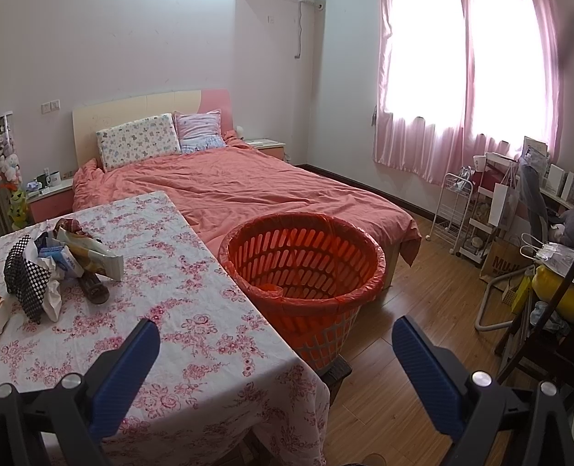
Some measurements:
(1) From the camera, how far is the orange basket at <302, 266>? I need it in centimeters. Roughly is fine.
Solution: 62
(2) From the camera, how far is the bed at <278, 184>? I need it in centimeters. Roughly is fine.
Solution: 155
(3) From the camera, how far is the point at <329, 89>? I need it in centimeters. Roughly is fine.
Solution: 294
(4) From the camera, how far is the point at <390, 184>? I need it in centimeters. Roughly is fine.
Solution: 269
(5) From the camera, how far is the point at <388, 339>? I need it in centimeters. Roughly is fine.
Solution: 119
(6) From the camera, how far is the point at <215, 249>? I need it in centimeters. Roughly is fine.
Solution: 89
